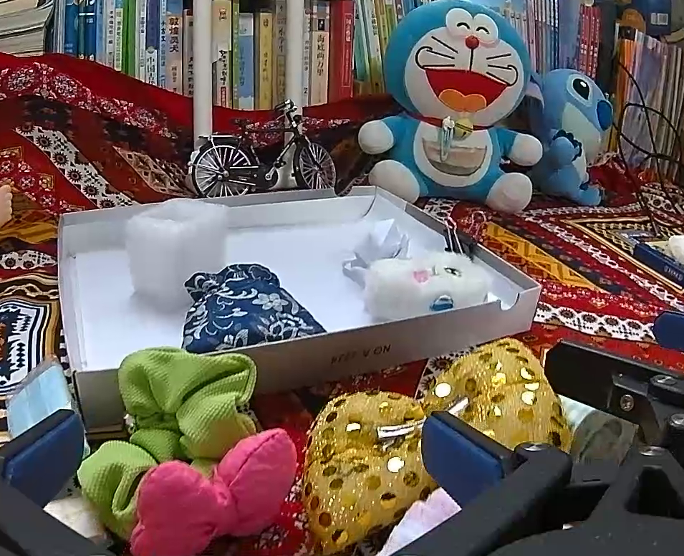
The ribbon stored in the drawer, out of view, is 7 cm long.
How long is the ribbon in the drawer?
The ribbon in the drawer is 7 cm long.

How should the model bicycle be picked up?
Gently, by its frame.

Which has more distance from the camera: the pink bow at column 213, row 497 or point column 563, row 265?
point column 563, row 265

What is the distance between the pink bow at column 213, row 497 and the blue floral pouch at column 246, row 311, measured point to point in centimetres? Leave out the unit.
13.2

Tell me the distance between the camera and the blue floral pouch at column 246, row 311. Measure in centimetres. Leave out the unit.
28.7

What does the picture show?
A shallow white box holding a few soft items sits on a patterned red cloth, with bows in front and plush toys, a model bicycle and books behind.

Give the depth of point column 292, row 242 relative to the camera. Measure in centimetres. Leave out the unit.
45.3

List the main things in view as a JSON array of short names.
["books", "blue and white plush toy", "blue plush toy with large ears", "model bicycle", "shallow white box", "white foam-like block", "blue floral pouch", "fluffy white item", "green scrunchie", "pink bow", "gold sequined bow", "patterned red cloth", "gripper fingers"]

